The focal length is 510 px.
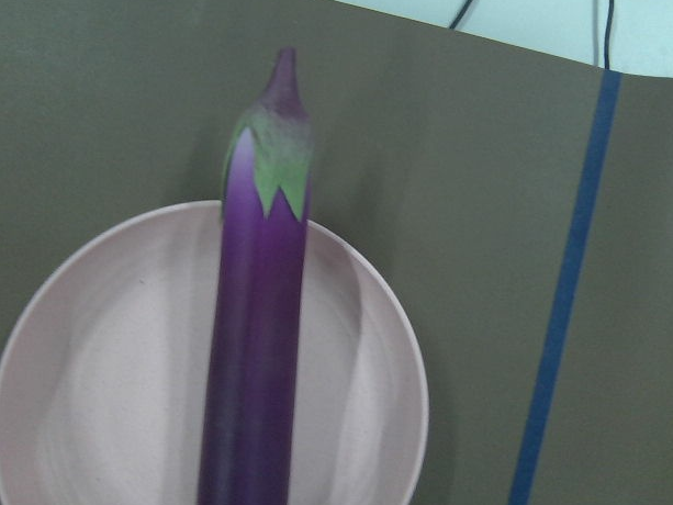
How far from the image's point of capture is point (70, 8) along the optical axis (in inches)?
11.03

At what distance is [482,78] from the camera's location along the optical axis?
28.1cm

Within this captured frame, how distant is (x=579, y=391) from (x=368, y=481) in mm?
119

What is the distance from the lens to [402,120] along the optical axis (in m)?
0.278

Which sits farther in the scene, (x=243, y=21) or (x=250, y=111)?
(x=243, y=21)

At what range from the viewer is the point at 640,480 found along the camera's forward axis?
10.36 inches

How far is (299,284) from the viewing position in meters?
0.221

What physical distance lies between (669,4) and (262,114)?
0.368 m

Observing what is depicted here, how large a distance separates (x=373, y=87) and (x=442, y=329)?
0.448ft

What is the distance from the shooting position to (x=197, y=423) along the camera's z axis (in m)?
0.256

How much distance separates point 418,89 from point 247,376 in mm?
177

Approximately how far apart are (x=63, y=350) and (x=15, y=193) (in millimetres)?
90

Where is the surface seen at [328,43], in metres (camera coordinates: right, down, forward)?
(-0.004, -0.116, 0.281)

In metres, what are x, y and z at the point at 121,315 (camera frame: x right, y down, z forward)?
(-0.109, 0.032, 0.258)

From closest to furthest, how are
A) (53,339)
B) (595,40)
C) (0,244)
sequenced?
(53,339) < (0,244) < (595,40)

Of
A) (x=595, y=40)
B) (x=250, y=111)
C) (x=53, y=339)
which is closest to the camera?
(x=250, y=111)

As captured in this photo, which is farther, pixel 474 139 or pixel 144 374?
pixel 474 139

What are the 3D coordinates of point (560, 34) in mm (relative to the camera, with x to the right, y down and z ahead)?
(171, -166, 388)

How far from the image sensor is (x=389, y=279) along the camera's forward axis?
0.886 feet

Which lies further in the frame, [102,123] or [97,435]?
[102,123]

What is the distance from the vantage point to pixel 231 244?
21.1cm

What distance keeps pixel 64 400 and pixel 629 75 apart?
345mm

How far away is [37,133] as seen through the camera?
10.74 inches
